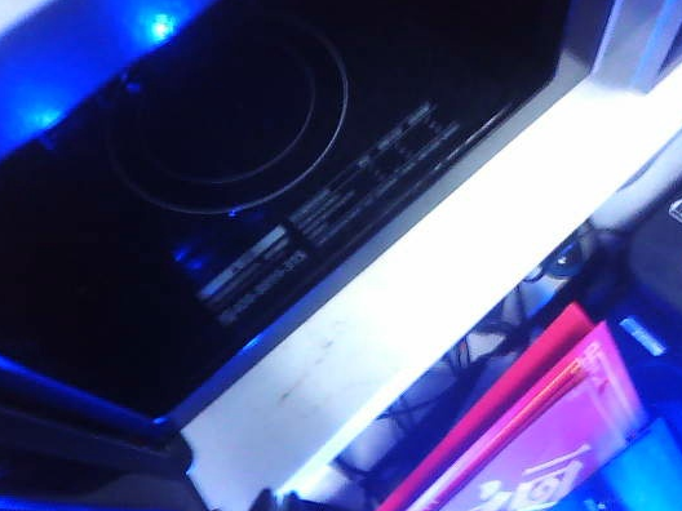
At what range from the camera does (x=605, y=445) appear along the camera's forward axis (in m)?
0.657

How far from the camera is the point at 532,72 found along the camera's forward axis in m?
0.355

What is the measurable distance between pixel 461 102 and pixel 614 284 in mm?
403

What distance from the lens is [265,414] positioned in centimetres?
35.7

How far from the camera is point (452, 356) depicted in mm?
713

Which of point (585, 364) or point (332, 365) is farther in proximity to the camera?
point (585, 364)

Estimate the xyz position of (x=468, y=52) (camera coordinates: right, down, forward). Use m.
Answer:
(0.079, -0.126, 0.368)

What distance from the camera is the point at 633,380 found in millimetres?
709

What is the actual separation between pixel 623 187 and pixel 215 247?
1.590 feet

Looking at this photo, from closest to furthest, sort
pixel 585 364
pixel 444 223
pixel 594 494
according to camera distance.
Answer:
pixel 444 223 → pixel 585 364 → pixel 594 494

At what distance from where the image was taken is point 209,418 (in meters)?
0.360

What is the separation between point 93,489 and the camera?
0.198 meters

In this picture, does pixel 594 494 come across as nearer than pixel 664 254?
No

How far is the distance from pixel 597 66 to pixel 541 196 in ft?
0.292

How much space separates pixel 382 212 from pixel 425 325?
8.2 cm

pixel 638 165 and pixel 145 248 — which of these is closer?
pixel 145 248

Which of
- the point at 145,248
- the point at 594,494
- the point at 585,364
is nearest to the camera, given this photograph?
the point at 145,248

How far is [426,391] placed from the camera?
74.4cm

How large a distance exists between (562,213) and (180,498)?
0.939ft

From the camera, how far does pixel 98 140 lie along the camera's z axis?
38.3cm

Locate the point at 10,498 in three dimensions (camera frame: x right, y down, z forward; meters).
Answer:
(-0.079, 0.059, 0.140)

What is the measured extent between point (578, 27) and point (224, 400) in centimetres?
30.7

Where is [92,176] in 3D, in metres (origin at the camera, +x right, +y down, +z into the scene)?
(-0.157, -0.050, 0.372)
